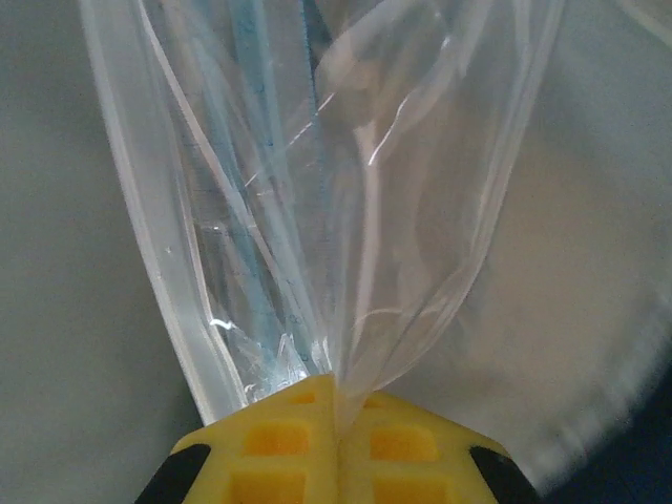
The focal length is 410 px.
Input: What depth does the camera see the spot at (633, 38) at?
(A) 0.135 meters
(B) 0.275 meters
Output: (A) 0.135 meters
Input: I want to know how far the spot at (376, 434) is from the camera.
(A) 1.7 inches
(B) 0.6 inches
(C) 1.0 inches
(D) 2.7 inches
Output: (D) 2.7 inches
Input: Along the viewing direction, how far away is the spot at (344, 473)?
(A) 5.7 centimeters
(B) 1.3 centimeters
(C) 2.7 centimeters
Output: (A) 5.7 centimeters
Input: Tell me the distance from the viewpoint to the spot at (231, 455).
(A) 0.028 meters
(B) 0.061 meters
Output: (B) 0.061 meters
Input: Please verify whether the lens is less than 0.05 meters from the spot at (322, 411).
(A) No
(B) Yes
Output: (A) No
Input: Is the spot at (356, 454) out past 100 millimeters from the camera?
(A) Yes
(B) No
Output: (B) No
